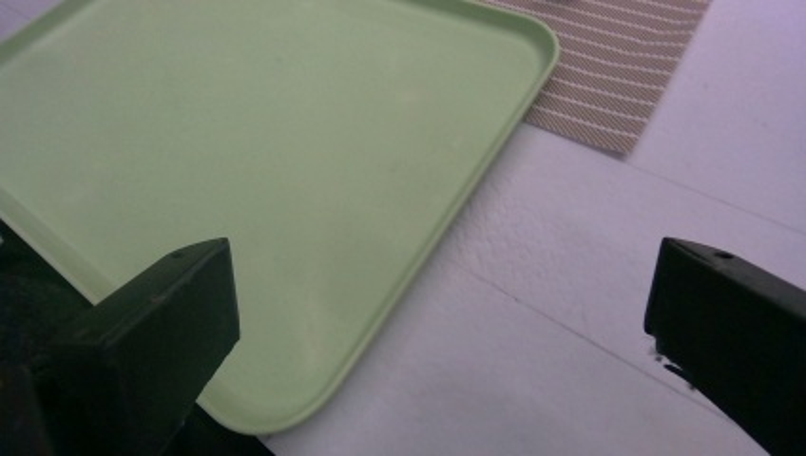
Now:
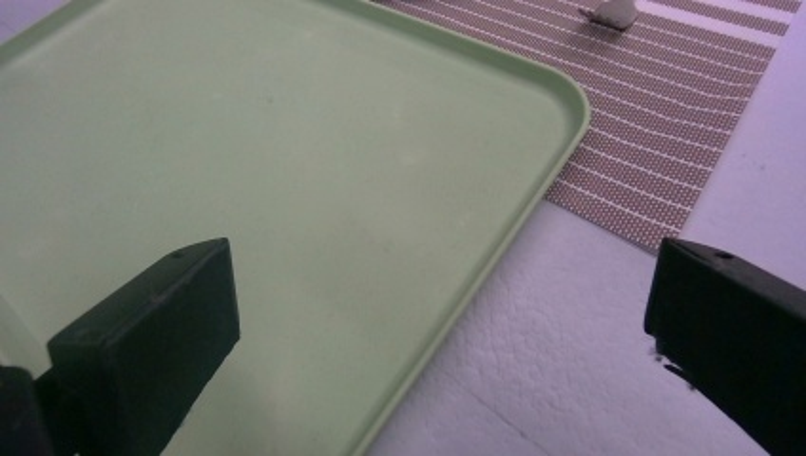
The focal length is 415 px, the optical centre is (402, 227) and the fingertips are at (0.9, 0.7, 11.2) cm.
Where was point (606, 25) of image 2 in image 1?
out of view
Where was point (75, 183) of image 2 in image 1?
[107, 140]
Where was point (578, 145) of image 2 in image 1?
[550, 78]
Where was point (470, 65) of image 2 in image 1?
[454, 20]
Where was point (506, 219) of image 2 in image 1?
[492, 139]
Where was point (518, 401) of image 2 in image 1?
[511, 276]
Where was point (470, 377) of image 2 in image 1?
[470, 261]
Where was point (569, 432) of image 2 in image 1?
[554, 294]
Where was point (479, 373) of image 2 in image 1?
[478, 258]
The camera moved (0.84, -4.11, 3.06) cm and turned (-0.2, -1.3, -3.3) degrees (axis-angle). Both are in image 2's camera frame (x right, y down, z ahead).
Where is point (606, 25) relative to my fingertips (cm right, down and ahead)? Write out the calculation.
In image 1: out of view, so can't triangulate
Depth by eye ≈ 24.7 cm
Right of the camera ≈ 12.3 cm
Down from the camera ≈ -12.2 cm
From the fingertips = (right, down, depth) - fingertips = (12.3, -12.2, 24.7) - (0.9, 0.7, 11.2) = (11.4, -12.9, 13.5) cm
Between the fingers? no
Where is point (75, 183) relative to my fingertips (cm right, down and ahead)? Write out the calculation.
In image 1: (107, 140)
Lens distortion: small
Without the rotation = (107, 140) rotated by (0.2, 1.3, 3.3) degrees = (126, 124)
Parallax in y = 124 - 183 = -59 px
Pixels from centre = 124 - 227 = -103 px
Depth = (focal length · move down - pixels from centre · move ahead) / parallax = (415 · (-4.11) - (-103) · 3.06) / (-59) = (-1705.65 - (-315.18)) / (-59) = -1390.47 / (-59) = 23.6 cm
Right of the camera ≈ -18.8 cm
Down from the camera ≈ -2.6 cm
From the fingertips = (right, down, depth) - fingertips = (-18.8, -2.6, 23.6) - (0.9, 0.7, 11.2) = (-19.7, -3.3, 12.4) cm
Between the fingers? no
